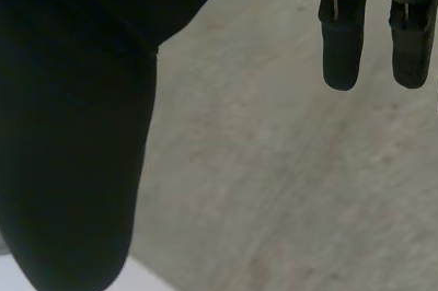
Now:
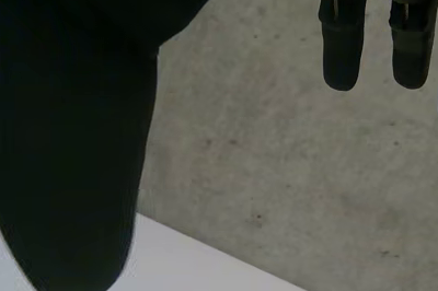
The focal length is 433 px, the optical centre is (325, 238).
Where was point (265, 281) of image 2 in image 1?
out of view
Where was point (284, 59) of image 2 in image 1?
[401, 207]
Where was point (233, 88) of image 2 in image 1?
[346, 224]
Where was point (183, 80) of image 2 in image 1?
[298, 209]
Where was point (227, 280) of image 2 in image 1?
out of view
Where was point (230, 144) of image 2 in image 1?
[331, 277]
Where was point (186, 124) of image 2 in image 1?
[292, 250]
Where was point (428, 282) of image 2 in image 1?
out of view
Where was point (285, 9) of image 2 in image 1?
[411, 162]
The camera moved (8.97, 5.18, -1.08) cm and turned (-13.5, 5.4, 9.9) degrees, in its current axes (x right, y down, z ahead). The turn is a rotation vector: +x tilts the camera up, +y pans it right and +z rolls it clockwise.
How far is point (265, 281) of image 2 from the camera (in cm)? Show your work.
In image 1: out of view, so can't triangulate
Estimated depth ≈ 65.6 cm
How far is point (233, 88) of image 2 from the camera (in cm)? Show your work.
In image 1: (346, 224)
Lens distortion: small
Without the rotation = (346, 224) rotated by (13.5, -5.4, -9.9) degrees = (293, 120)
Parallax in x = 293 - 233 = 60 px
Pixels from centre = 293 - 325 = -32 px
Depth = (focal length · move right - pixels from centre · move ahead) / parallax = (433 · 8.97 - (-32) · (-1.08)) / 60 = (3884.01 - 34.56) / 60 = 3849.45 / 60 = 64.2 cm
